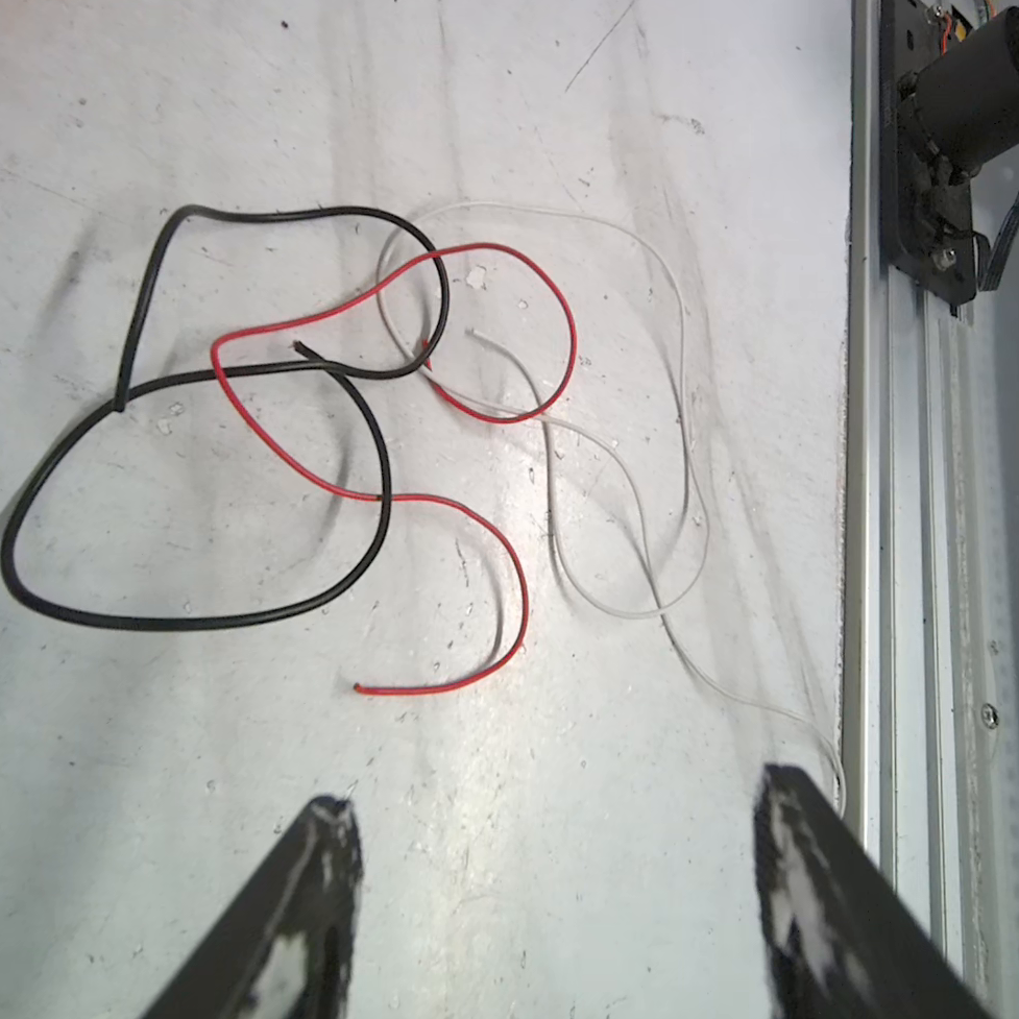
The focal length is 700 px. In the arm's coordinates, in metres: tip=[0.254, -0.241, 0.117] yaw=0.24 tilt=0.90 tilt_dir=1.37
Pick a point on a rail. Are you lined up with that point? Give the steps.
Rail: pixel (880, 439)
Where the gripper would land if lowered vertically: (328, 747)
Offset right in the image ≈ 0.250 m
Offset up in the image ≈ 0.114 m
Image right, in the arm's axes = (cos(yaw), sin(yaw)) = (cos(0.24), sin(0.24)) = (0.971, 0.238)
Image up, in the arm's axes = (-sin(yaw), cos(yaw)) = (-0.238, 0.971)
Move = offset right * image right + offset up * image up = 0.250 * (0.971, 0.238) + 0.114 * (-0.238, 0.971) = (0.216, 0.170) m
Target = tip + move = (0.254, -0.241) + (0.216, 0.170) = (0.470, -0.071) m
Distance to move = sqrt(0.216^2 + 0.170^2) = 0.275 m
Lined up (within 0.02 m)? 0.275 >= 0.02, so no
